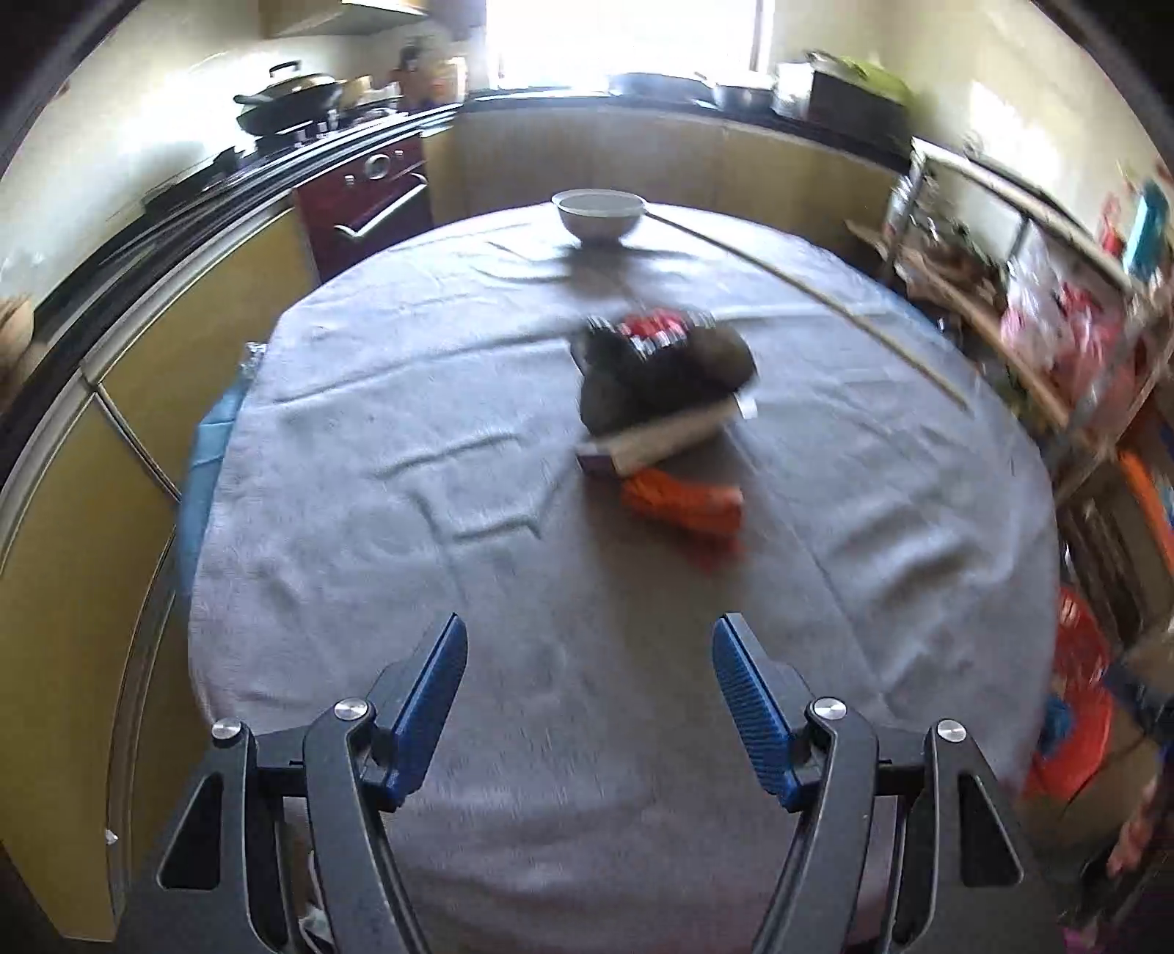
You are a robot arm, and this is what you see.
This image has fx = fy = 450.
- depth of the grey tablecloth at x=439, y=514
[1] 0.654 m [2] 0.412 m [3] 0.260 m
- [3]
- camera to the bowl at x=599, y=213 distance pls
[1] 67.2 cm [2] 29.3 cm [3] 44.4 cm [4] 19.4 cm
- [3]
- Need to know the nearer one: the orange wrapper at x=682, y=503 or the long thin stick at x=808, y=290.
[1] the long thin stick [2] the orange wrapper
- [2]
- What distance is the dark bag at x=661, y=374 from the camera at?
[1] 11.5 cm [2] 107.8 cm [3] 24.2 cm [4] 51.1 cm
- [3]
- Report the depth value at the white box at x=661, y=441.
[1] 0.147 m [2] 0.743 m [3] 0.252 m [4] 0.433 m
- [3]
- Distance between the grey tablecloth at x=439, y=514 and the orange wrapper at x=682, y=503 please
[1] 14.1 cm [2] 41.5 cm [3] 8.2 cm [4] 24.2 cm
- [1]
